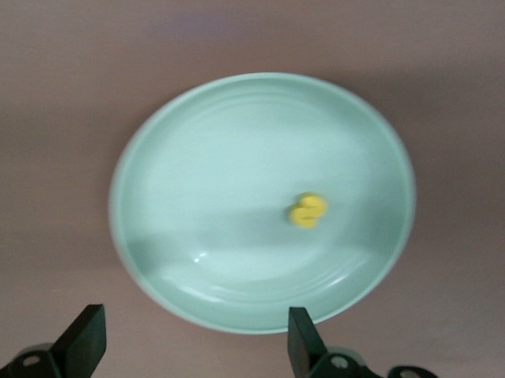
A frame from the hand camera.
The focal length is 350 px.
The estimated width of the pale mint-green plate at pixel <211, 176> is 19.7 cm.
